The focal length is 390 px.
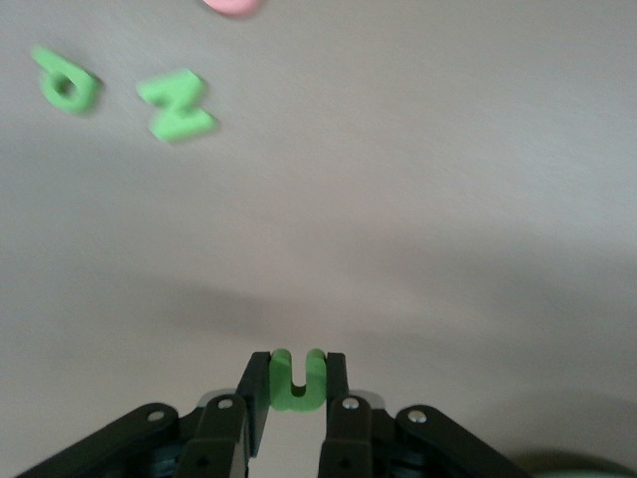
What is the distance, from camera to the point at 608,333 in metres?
0.225

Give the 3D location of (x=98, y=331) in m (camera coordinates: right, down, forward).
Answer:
(-0.138, 0.054, 0.235)

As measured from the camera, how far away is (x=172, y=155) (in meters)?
0.215

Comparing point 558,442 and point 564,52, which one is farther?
point 558,442

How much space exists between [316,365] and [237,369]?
0.104 meters

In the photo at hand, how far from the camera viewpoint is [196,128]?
204mm

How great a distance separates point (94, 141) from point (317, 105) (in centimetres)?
12.7

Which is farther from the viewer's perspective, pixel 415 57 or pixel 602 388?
pixel 602 388

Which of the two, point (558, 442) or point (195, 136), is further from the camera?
point (558, 442)

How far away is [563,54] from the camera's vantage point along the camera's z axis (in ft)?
0.654

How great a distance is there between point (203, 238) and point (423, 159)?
132 mm

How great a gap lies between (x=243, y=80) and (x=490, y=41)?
131mm

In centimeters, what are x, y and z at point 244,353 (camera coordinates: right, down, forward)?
(-4.7, 6.7, 23.5)

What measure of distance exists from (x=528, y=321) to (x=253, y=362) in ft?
0.545

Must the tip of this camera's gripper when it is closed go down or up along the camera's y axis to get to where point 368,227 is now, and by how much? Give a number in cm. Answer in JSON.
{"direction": "up", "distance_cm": 7.1}

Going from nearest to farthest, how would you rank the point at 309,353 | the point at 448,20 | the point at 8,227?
the point at 309,353, the point at 448,20, the point at 8,227

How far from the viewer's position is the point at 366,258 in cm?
22.2

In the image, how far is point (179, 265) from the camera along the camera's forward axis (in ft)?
0.742

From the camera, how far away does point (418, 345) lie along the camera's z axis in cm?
23.0

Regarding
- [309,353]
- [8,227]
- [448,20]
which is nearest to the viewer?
[309,353]

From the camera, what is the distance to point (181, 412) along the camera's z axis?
9.59 inches

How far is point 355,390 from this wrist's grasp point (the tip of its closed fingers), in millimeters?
75

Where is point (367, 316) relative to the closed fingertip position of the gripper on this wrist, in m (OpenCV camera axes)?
(0.038, -0.019, 0.064)

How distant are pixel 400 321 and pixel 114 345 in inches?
6.90

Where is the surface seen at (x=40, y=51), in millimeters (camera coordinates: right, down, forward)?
(-148, -101, 201)

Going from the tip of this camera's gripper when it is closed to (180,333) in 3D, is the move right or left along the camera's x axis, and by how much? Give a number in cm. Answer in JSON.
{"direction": "left", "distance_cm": 7.5}

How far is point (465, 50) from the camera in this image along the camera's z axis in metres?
0.201
